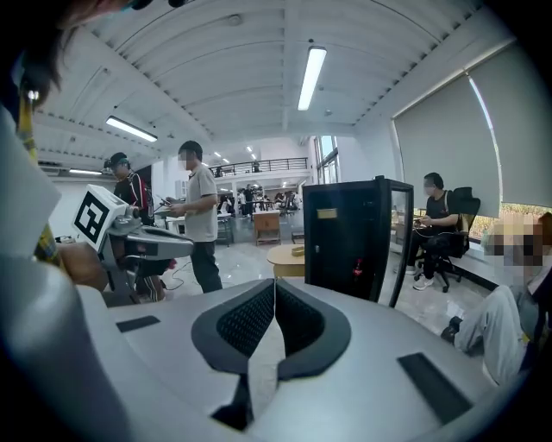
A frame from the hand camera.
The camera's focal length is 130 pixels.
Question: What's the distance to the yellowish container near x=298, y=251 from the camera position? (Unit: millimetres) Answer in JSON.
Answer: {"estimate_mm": 1221}

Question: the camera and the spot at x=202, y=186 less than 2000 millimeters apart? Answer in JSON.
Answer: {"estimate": true}

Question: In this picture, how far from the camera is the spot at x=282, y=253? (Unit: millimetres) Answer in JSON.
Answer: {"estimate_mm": 1278}

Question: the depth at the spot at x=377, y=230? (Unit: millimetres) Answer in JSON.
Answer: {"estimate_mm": 467}

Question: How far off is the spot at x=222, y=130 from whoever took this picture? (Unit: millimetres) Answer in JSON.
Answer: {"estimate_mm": 2640}

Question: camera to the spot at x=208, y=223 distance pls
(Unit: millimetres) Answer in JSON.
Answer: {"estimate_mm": 964}

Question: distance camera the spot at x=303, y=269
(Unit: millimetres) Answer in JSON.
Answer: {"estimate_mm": 1059}

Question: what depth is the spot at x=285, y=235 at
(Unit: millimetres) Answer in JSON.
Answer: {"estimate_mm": 3264}

